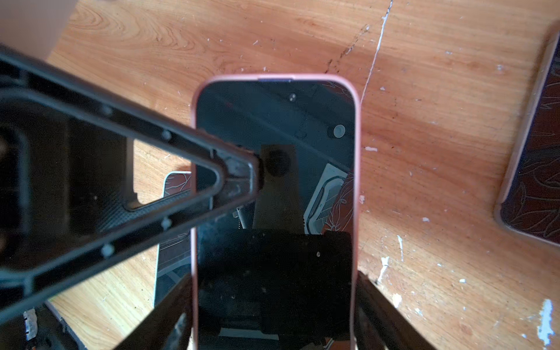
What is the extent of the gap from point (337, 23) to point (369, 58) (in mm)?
48

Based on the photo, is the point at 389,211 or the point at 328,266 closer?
the point at 328,266

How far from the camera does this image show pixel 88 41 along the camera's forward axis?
30.6 centimetres

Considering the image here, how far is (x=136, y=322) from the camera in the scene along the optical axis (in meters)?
0.233

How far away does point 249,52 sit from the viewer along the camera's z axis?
0.729 ft

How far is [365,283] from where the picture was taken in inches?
3.22

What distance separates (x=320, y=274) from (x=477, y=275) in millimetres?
150

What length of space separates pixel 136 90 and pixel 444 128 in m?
0.352

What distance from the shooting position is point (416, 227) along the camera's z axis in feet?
0.532

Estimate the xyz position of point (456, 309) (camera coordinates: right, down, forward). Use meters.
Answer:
(0.139, 0.100, 0.150)

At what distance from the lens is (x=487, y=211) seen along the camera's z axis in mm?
150

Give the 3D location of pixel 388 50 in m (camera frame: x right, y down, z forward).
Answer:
(0.105, -0.102, 0.180)

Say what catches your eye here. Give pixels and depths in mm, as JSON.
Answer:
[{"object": "phone", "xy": [302, 115], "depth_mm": 86}]

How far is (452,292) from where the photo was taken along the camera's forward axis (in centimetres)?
15.2

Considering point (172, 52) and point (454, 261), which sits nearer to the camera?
point (454, 261)

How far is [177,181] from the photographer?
22.1 centimetres

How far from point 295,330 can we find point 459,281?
14.8 cm

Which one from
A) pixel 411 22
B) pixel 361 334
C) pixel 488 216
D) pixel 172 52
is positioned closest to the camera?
pixel 361 334
